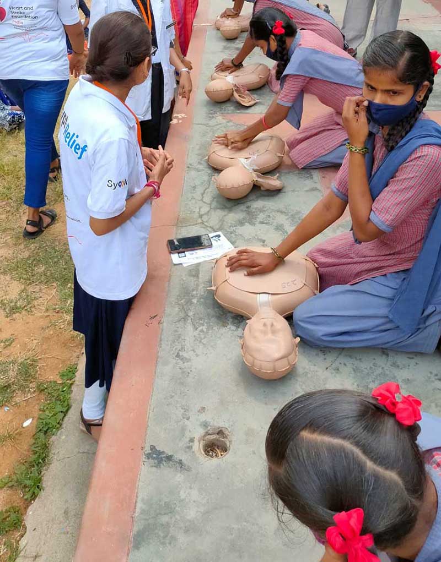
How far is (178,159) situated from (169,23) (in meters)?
0.92

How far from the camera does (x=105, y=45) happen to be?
172 cm

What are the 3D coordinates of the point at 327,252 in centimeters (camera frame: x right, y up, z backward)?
(55, 15, -256)

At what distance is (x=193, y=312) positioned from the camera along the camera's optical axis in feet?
8.32

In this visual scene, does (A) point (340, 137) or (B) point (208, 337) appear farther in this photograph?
(A) point (340, 137)

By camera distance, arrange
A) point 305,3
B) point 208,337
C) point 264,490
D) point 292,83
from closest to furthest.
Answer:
point 264,490 → point 208,337 → point 292,83 → point 305,3

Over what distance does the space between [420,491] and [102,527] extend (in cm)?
112

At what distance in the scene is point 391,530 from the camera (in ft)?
3.40

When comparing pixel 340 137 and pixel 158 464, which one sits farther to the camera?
pixel 340 137

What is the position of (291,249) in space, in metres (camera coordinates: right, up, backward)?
(0.35, 0.16, -2.42)

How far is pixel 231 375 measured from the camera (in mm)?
2205

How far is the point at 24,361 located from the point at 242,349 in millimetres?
1514

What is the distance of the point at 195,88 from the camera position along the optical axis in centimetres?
489

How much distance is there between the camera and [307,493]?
1053 millimetres

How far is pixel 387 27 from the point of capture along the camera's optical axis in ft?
15.7

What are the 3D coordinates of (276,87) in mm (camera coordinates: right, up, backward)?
(524, 1817, -4645)

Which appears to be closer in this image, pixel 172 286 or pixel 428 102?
pixel 172 286

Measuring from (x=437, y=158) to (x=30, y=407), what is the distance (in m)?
2.37

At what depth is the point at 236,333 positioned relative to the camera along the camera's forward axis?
2.42m

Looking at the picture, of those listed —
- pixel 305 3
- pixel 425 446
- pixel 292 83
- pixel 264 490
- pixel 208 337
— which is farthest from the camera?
pixel 305 3

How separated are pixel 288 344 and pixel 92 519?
0.99 meters

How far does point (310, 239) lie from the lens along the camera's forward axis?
2.38m

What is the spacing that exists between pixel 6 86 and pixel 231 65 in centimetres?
232
